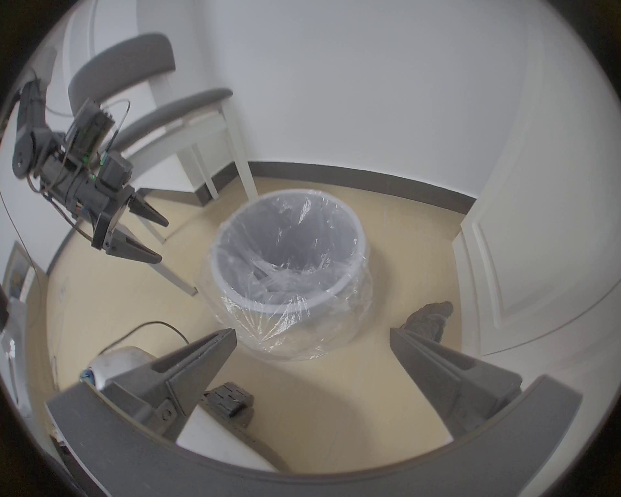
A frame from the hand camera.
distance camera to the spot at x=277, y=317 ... 17.2 centimetres
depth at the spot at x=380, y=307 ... 39.7 centimetres
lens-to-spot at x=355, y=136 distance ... 53.8 centimetres
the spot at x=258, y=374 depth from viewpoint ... 31.5 centimetres
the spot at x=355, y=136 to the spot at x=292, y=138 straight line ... 26.3 centimetres
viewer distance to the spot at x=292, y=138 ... 62.4 centimetres
